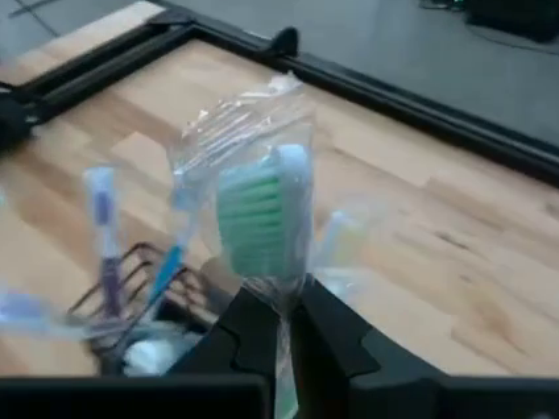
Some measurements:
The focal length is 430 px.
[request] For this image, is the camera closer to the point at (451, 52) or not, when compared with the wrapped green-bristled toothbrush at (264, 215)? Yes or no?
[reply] no
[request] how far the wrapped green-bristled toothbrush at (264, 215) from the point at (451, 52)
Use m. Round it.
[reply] 2.76
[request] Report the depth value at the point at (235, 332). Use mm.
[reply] 71
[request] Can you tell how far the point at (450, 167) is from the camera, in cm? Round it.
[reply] 52
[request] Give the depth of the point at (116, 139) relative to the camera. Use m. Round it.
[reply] 0.52
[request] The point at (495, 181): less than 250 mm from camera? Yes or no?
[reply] no
